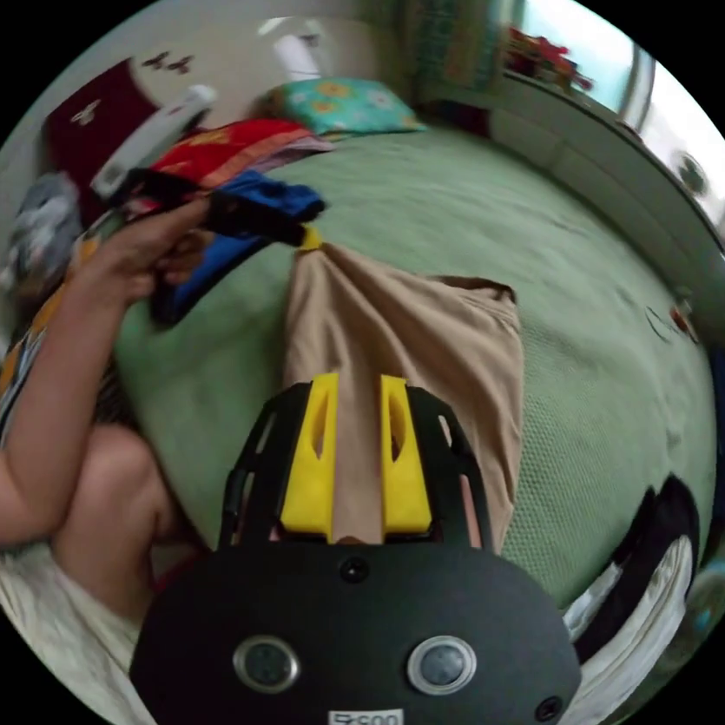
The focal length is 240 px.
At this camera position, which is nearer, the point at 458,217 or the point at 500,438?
the point at 500,438

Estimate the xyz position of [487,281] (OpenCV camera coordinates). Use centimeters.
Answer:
(16.2, -10.8, 28.6)

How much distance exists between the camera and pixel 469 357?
0.226m

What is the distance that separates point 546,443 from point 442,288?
0.720 ft

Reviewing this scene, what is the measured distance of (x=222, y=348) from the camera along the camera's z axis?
11.13 inches

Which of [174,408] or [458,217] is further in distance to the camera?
[458,217]

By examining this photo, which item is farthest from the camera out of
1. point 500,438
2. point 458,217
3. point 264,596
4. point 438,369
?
point 458,217

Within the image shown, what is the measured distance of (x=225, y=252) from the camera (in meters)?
0.317

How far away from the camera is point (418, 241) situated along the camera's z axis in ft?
1.176

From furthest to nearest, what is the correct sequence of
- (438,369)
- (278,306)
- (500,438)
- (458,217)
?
(458,217) > (278,306) > (438,369) > (500,438)

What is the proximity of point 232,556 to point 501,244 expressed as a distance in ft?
1.688

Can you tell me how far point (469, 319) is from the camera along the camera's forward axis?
253mm

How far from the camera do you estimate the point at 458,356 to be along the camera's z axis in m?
0.227

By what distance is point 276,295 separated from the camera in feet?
1.017

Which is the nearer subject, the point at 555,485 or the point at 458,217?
the point at 555,485

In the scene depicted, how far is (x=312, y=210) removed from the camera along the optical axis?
371 mm

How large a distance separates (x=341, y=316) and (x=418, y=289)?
0.093 meters

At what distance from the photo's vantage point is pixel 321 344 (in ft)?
0.830

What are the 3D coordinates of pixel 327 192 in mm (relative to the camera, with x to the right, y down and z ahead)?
(-71, -356, 442)

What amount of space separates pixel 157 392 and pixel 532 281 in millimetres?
595

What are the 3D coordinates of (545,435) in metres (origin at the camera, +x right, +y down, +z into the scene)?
(0.216, 0.080, 0.229)

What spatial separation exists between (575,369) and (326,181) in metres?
0.601

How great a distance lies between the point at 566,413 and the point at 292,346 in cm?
34.2
